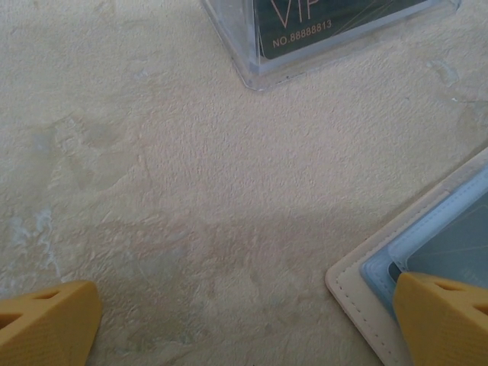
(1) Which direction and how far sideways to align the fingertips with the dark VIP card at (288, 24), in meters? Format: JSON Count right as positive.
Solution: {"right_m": 0.016}
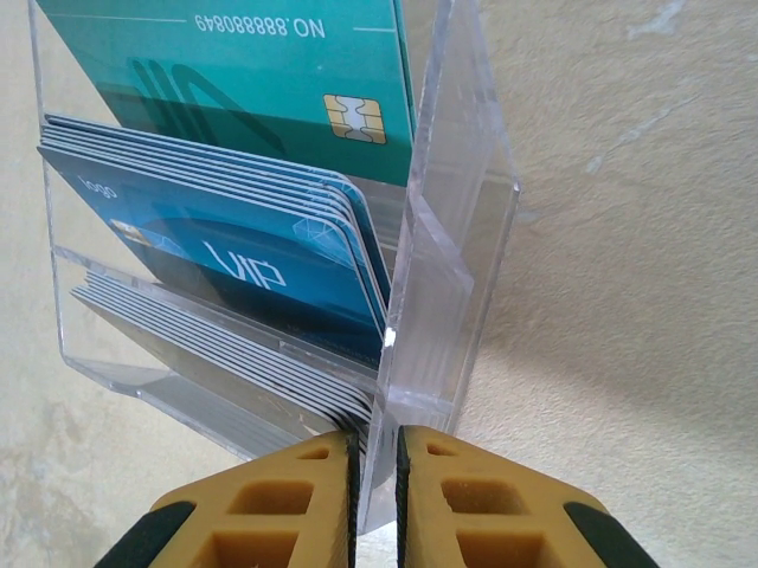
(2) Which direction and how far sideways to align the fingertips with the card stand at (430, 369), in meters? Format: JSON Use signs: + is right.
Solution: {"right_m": 0.011}
